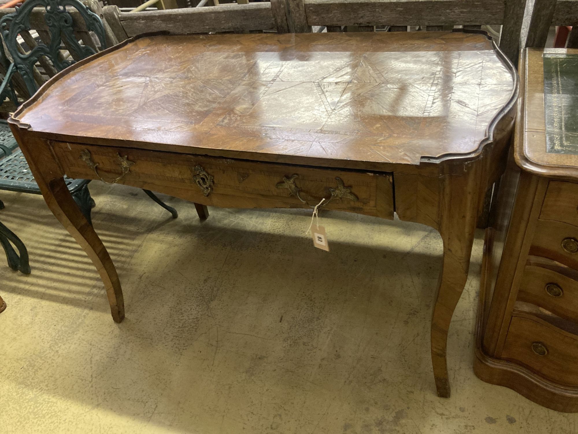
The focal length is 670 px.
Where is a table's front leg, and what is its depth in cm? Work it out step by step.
Pixel: (456, 236)
Endpoints: (442, 175), (447, 395)
Size in the image = √((447 − 442)² + (395 − 175)²) = 220 px
True size ≈ 48.7 cm
Distance from the camera = focal length × true size / size in the image = 670 × 48.7 / 220 = 148.3 cm
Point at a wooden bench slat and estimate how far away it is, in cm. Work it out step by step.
Pixel: (200, 19)
Endpoints: (120, 22), (272, 16)
Size in the image = √((272 − 120)² + (22 − 16)²) = 152 px
True size ≈ 51.6 cm
Distance from the camera = focal length × true size / size in the image = 670 × 51.6 / 152 = 227.4 cm
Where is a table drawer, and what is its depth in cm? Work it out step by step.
Pixel: (229, 178)
Endpoints: (57, 160), (390, 197)
Size in the image = √((390 − 57)² + (197 − 160)²) = 335 px
True size ≈ 82.3 cm
Distance from the camera = focal length × true size / size in the image = 670 × 82.3 / 335 = 164.6 cm
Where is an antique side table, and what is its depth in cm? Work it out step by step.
Pixel: (283, 132)
Endpoints: (13, 121), (505, 142)
Size in the image = √((505 − 13)² + (142 − 121)²) = 492 px
True size ≈ 123.6 cm
Distance from the camera = focal length × true size / size in the image = 670 × 123.6 / 492 = 168.3 cm
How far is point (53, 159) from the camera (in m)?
1.81
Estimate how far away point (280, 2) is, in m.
2.12
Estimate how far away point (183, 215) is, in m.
2.69
